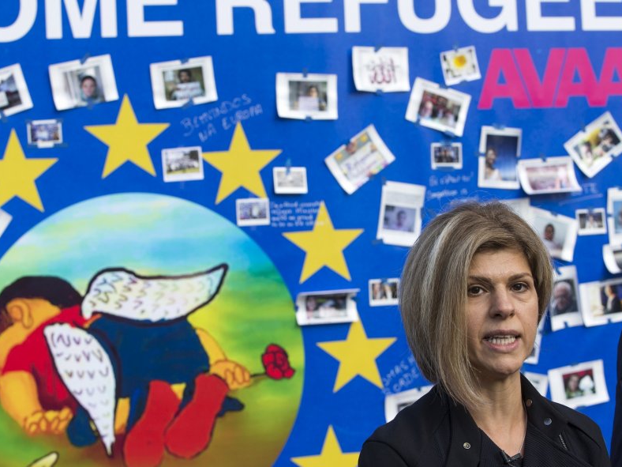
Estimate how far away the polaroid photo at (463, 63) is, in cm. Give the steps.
Edge pixels: (441, 70), (478, 62)
Real size ≈ 11.2 cm
Apparent size = sqrt((478 - 441)^2 + (70 - 62)^2) = 38 px
Focal length ≈ 830 px
Depth = focal length * real size / apparent size = 830 * 11.2 / 38 = 244.6 cm
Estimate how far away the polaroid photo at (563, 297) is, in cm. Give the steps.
Edge pixels: (559, 266), (567, 328)
Real size ≈ 18.9 cm
Apparent size = sqrt((567 - 559)^2 + (328 - 266)^2) = 63 px
Depth = focal length * real size / apparent size = 830 * 18.9 / 63 = 249.0 cm
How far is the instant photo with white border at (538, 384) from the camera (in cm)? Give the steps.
Edge pixels: (525, 371), (546, 395)
Real size ≈ 9.6 cm
Apparent size = sqrt((546 - 525)^2 + (395 - 371)^2) = 32 px
Depth = focal length * real size / apparent size = 830 * 9.6 / 32 = 249.0 cm
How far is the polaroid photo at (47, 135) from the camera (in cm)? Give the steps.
Edge pixels: (27, 133), (62, 133)
Real size ≈ 9.9 cm
Apparent size = 62 - 27 = 35 px
Depth = focal length * real size / apparent size = 830 * 9.9 / 35 = 234.8 cm
